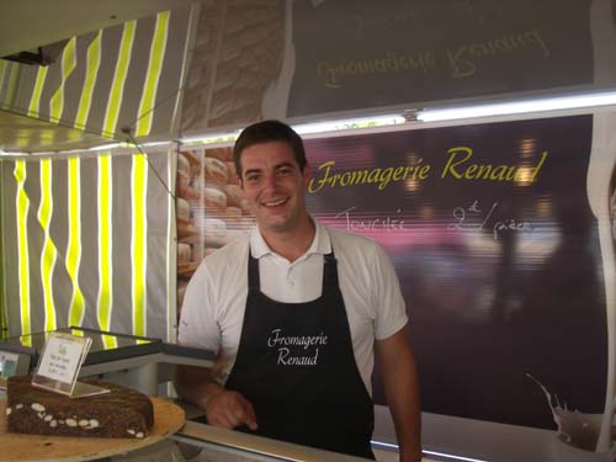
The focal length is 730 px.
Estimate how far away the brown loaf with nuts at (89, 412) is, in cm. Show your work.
Endpoints: (6, 402), (154, 412)
Physical size ≈ 26.8 cm
Apparent size = √((154 − 6)² + (412 − 402)²) = 148 px
Distance = focal length × physical size / apparent size = 730 × 26.8 / 148 = 132.2 cm
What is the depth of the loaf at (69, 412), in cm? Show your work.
Endpoints: (6, 404), (153, 415)
Physical size ≈ 26.7 cm
Apparent size = √((153 − 6)² + (415 − 404)²) = 147 px
Distance = focal length × physical size / apparent size = 730 × 26.7 / 147 = 132.6 cm
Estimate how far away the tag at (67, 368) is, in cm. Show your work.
Endpoints: (46, 335), (109, 391)
Physical size ≈ 15.5 cm
Apparent size = √((109 − 46)² + (391 − 335)²) = 84 px
Distance = focal length × physical size / apparent size = 730 × 15.5 / 84 = 134.7 cm
